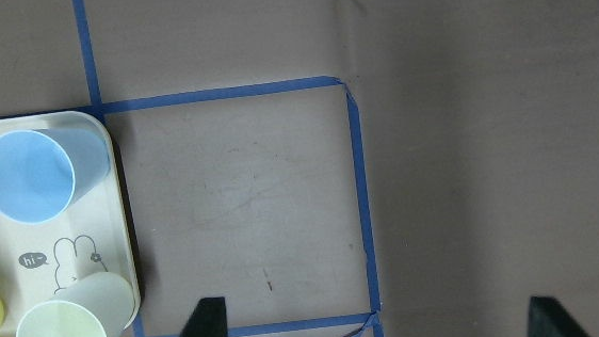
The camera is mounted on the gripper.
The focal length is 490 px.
Is the smooth pale blue plastic cup left or right of the gripper, and by how much? A rough figure will do. Answer in a sentence.

The sideways correction needed to align the end effector with the smooth pale blue plastic cup is 11 inches left.

How far forward along the gripper's axis does the smooth pale blue plastic cup sit relative to the gripper's fingertips? A rough figure will do. Answer in a sentence.

Projected onto the approach axis, the distance from the fingertips to the smooth pale blue plastic cup comes to 12 inches.

